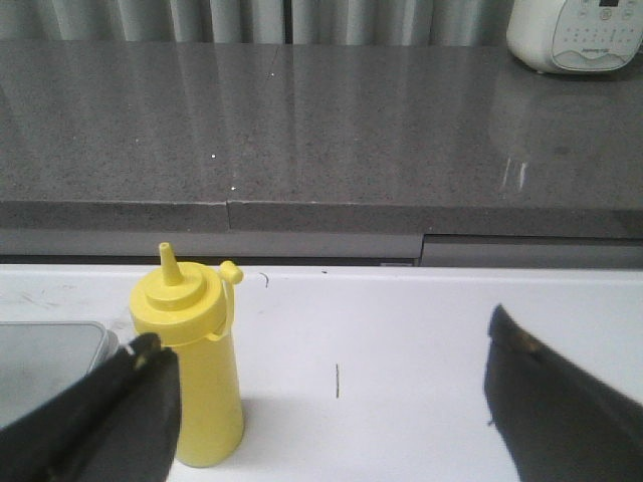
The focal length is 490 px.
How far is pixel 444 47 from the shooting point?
1.055 metres

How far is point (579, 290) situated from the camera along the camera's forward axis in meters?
0.564

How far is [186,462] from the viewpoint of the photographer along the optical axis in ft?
1.277

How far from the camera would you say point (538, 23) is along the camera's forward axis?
852mm

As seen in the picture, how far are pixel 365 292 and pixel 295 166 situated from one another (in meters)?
0.179

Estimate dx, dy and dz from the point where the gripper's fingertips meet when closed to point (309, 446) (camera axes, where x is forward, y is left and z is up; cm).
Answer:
(29.2, 1.0, -14.6)

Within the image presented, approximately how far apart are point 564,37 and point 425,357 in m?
0.637

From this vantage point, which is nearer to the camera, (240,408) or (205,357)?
(205,357)

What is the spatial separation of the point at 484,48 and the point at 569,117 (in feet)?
1.235

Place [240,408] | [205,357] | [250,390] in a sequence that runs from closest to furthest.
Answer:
[205,357], [240,408], [250,390]

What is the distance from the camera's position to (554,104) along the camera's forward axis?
2.578ft

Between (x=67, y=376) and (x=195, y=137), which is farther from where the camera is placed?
(x=195, y=137)

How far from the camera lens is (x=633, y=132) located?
2.305 feet

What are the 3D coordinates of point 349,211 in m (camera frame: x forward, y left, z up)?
(0.547, -0.034, 0.020)

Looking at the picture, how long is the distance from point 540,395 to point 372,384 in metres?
0.388

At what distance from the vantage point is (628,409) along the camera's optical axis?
0.076 m

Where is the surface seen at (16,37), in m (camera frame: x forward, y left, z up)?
(1.086, 0.658, 0.418)

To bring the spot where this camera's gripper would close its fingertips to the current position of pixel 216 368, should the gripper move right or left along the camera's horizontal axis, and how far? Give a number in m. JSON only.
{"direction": "left", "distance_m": 0.072}

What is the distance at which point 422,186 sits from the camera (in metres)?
0.573

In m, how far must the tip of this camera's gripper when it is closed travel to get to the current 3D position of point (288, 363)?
0.377

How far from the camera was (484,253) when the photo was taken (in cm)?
59.2

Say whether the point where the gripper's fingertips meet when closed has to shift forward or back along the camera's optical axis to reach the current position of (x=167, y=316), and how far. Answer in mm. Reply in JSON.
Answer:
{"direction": "forward", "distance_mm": 187}

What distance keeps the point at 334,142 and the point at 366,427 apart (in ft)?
1.245

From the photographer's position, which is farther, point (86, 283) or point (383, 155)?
point (383, 155)

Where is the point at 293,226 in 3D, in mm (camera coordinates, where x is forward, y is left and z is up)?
(561, 28, 3)

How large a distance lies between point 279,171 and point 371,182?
0.112 m

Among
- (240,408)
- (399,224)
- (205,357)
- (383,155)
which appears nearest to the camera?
(205,357)
